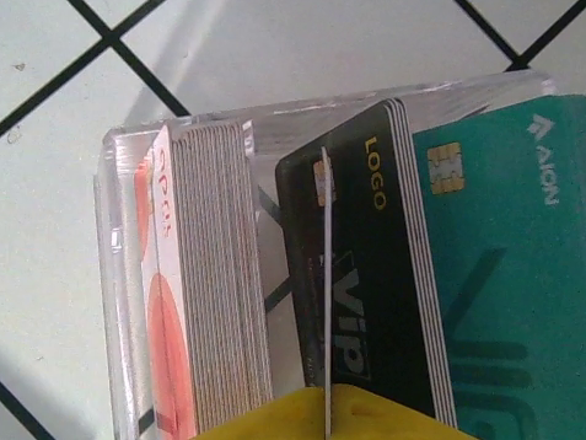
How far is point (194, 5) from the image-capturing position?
16.7cm

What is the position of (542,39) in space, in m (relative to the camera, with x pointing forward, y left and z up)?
(0.172, -0.090, 0.065)

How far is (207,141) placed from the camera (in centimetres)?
10.4

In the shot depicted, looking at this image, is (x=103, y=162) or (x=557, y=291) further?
(x=103, y=162)

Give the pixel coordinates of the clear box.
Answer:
(116,302)

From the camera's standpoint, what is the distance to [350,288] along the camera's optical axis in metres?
0.109

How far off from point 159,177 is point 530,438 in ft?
0.318

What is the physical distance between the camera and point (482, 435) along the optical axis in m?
0.103

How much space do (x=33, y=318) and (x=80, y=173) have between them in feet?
0.157

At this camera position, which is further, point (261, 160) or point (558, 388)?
point (261, 160)

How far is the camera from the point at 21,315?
0.504 feet

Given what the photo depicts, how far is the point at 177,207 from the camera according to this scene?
104mm

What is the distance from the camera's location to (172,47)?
0.541 ft

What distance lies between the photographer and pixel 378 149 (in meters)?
0.099

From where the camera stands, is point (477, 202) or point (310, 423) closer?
point (310, 423)

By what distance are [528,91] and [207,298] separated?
136 mm

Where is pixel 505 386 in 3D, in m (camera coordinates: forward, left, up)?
(0.100, -0.045, -0.035)

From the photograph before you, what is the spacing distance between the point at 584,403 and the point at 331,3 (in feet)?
0.469
